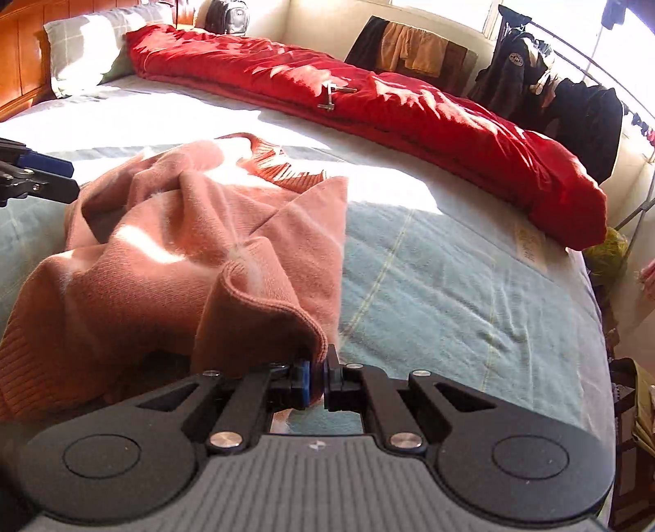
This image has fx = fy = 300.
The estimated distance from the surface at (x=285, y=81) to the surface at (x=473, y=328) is 73.4 cm.
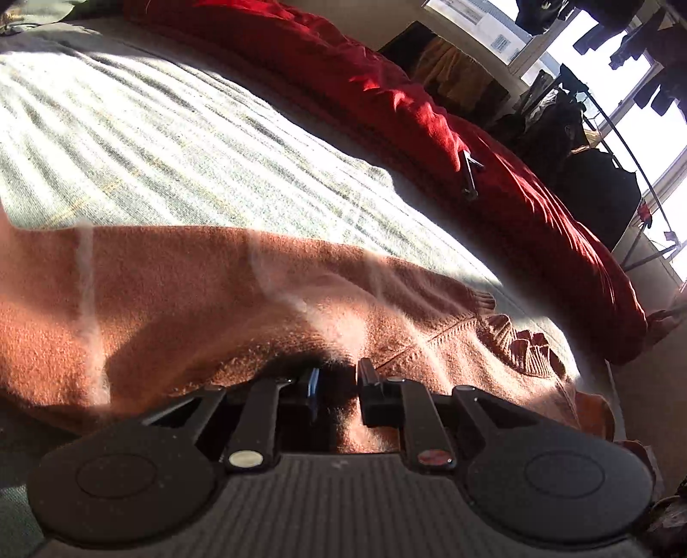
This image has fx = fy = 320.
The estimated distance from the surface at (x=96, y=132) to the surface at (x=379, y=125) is 44.2 cm.
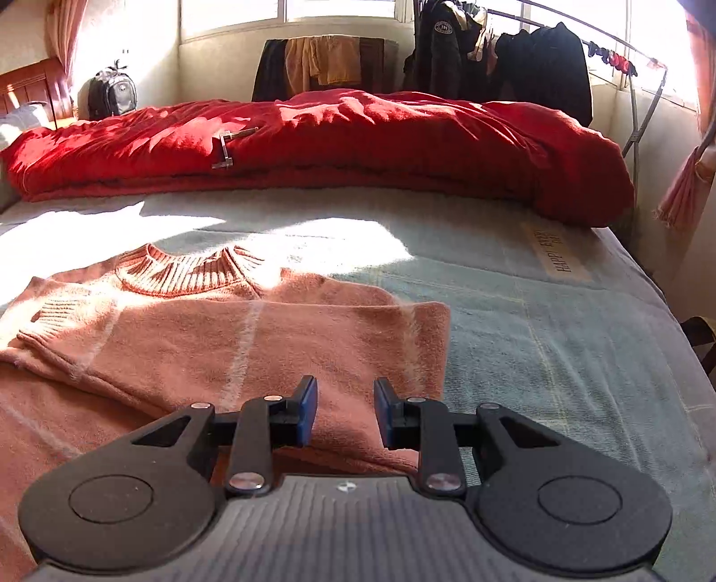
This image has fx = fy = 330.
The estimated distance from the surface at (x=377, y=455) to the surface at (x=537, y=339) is 21.0 cm.
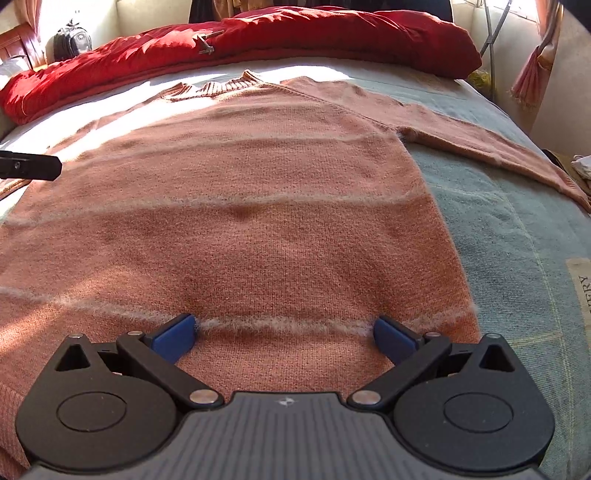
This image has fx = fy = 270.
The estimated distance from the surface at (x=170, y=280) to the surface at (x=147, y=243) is 4.2 cm.
